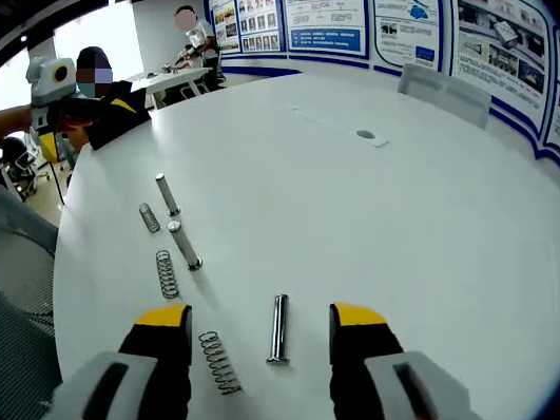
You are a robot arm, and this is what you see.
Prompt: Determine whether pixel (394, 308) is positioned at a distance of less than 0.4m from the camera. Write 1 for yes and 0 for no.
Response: 1

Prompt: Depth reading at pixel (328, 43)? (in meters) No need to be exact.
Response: About 1.9m.

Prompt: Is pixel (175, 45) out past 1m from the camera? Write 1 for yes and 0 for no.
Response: 1

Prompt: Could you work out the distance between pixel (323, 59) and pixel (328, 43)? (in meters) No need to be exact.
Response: About 0.2m.

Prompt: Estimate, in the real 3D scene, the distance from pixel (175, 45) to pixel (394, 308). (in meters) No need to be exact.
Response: About 5.0m.

